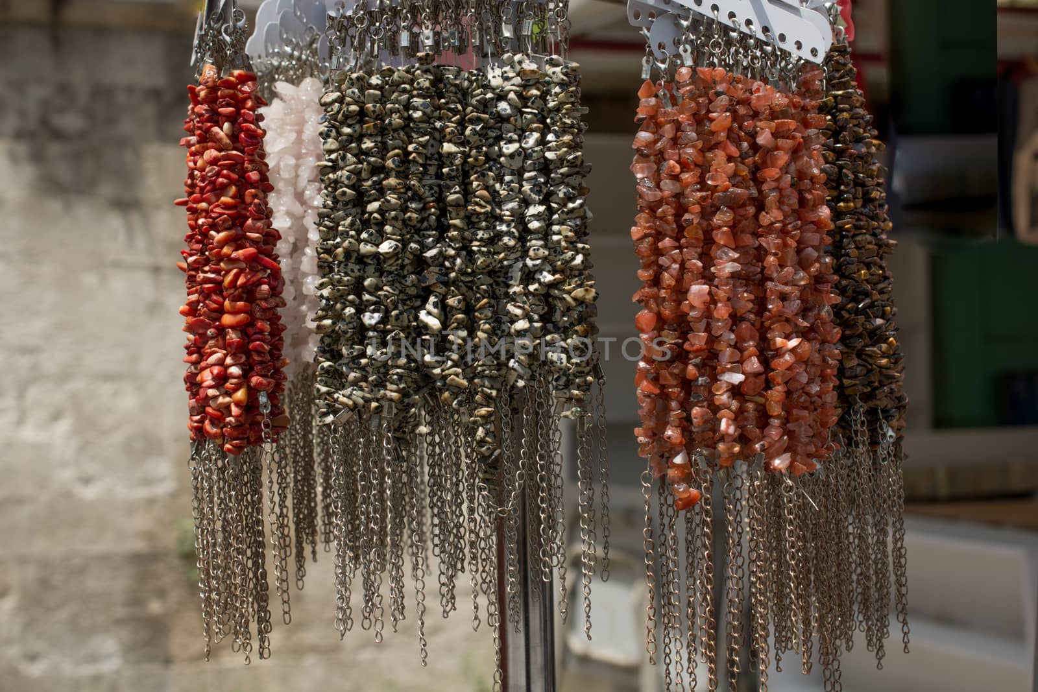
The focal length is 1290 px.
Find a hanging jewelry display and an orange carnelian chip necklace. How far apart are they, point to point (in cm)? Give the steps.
Hanging jewelry display: at (869, 334), depth ≈ 52.8 cm
Orange carnelian chip necklace: at (731, 276), depth ≈ 48.7 cm
Offset across the image ≈ 6.7 cm
Depth offset = 52.8 - 48.7 = 4.1 cm
Distance = sqrt(offset across the image^2 + depth offset^2) = sqrt(6.7^2 + 4.1^2) = 7.9 cm
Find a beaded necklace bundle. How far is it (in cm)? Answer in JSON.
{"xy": [229, 338], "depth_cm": 52.5}
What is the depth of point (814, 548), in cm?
52.5
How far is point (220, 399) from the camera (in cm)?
52.5
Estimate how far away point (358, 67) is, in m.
0.517
